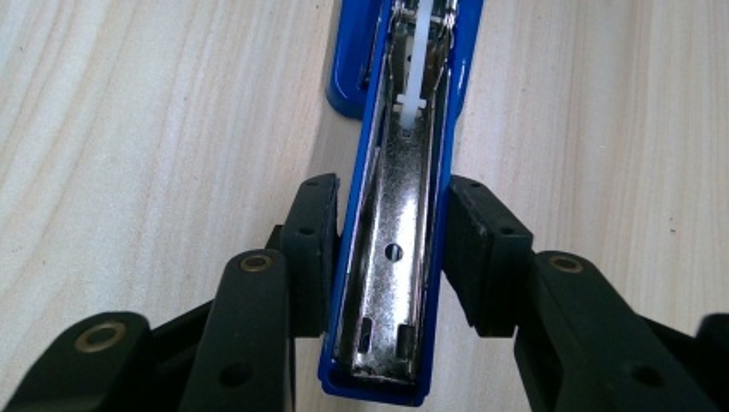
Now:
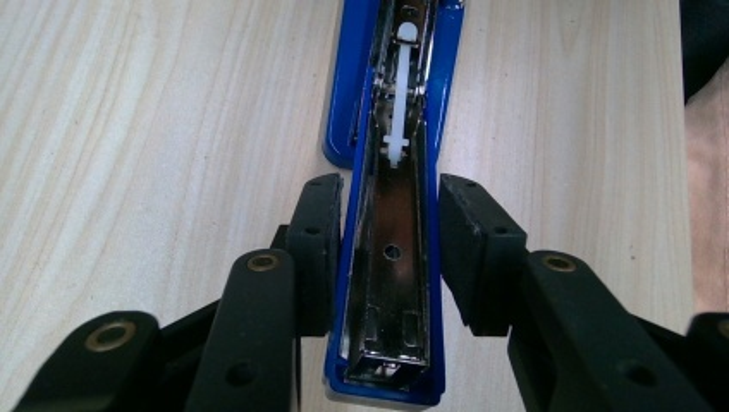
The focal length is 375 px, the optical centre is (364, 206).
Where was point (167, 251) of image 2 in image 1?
[138, 209]
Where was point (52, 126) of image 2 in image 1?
out of view
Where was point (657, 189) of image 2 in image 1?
[702, 156]
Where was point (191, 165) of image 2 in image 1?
[168, 108]
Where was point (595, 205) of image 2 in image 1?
[634, 171]
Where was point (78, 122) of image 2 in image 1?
[23, 48]
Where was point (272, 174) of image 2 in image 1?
[266, 121]
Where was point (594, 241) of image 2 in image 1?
[630, 211]
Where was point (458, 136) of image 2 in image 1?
[483, 86]
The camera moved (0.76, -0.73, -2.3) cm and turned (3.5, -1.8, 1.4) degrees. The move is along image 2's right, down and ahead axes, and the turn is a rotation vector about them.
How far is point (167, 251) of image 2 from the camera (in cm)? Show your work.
Match in image 1: (138, 209)
Lens distortion: small
Without the rotation = (138, 209) rotated by (-3.5, 1.8, -1.4) degrees = (154, 237)
Parallax in y = 237 - 251 = -14 px
Pixels from centre = 237 - 206 = 31 px
Depth = (focal length · move down - pixels from centre · move ahead) / parallax = (375 · (-0.73) - 31 · (-2.3)) / (-14) = (-273.75 - (-71.3)) / (-14) = -202.45 / (-14) = 14.5 cm
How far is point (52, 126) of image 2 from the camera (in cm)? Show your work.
Match in image 1: out of view, so can't triangulate
Depth ≈ 15.3 cm
